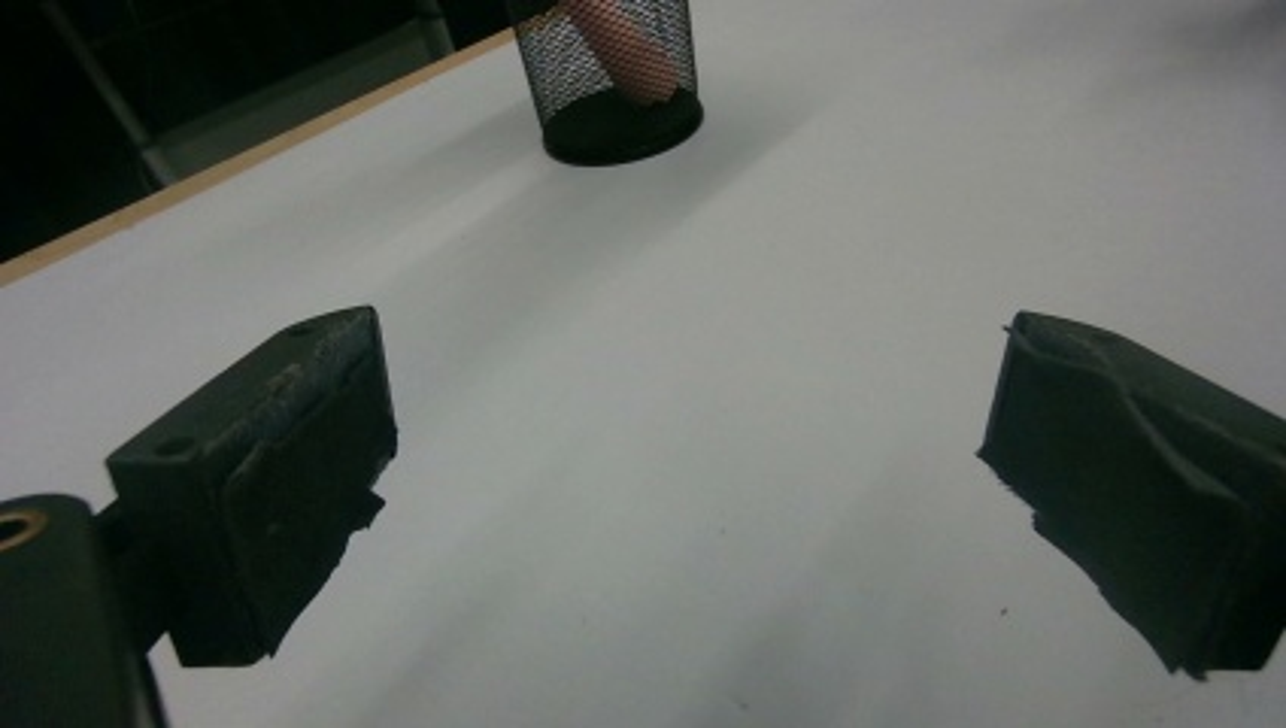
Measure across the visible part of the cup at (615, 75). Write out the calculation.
True span ≈ 7.6 cm
Endpoints: (530, 86), (693, 66)
Span in the image = √((693 − 530)² + (86 − 66)²) = 164 px
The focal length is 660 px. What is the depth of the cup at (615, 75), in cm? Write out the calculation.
Distance = focal length × true span / span in the image = 660 × 7.6 / 164 = 30.6 cm
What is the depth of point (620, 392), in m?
0.199
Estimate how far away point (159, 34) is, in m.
1.364
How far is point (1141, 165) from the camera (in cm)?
24.1
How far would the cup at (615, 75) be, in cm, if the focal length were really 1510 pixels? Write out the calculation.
Distance = focal length × true span / span in the image = 1510 × 7.6 / 164 = 70.0 cm
